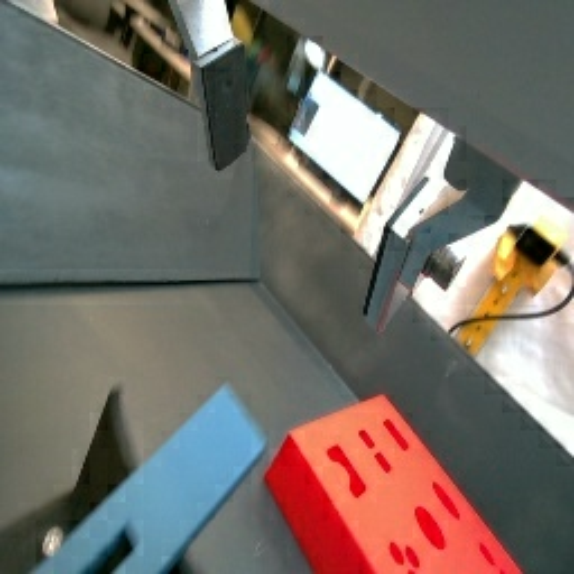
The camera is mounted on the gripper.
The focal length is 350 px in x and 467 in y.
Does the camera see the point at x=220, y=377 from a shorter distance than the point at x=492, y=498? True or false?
True
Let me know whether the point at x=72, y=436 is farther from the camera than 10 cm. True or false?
True
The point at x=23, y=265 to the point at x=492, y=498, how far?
60.1 cm
